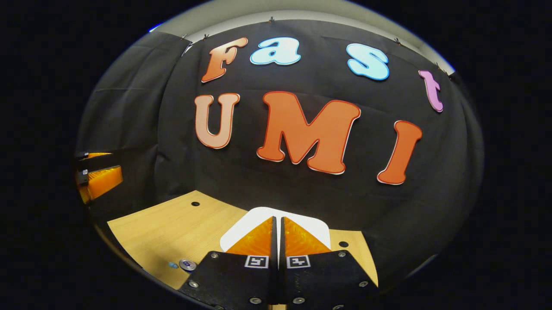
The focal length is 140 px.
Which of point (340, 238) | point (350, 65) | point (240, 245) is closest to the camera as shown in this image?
point (240, 245)

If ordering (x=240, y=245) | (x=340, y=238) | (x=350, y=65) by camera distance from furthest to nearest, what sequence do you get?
(x=340, y=238)
(x=350, y=65)
(x=240, y=245)

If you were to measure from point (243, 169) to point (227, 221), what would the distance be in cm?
29.9

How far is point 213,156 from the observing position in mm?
620

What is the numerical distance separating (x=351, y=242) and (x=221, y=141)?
80.0 cm

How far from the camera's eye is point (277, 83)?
0.445m

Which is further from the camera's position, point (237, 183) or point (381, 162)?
point (237, 183)

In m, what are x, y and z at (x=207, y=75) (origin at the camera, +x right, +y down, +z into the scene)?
(-0.375, -0.508, 0.544)

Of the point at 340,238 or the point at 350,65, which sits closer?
the point at 350,65

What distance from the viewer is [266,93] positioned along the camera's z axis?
0.463 meters

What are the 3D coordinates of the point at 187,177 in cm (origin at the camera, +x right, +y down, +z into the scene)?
(-54.1, 13.0, 70.3)

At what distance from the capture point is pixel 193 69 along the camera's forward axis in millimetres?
558

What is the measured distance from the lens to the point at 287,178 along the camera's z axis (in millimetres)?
520

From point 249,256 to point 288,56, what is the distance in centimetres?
63.5

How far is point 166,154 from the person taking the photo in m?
0.629

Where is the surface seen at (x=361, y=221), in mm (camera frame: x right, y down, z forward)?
(378, 317, 474)

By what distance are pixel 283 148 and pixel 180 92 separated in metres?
0.713

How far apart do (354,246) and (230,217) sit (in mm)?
615

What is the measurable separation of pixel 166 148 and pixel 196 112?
0.310 m

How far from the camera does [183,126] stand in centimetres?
64.6

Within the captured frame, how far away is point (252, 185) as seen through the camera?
0.585 m

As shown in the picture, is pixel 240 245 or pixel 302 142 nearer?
pixel 240 245

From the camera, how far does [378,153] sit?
1.275 ft
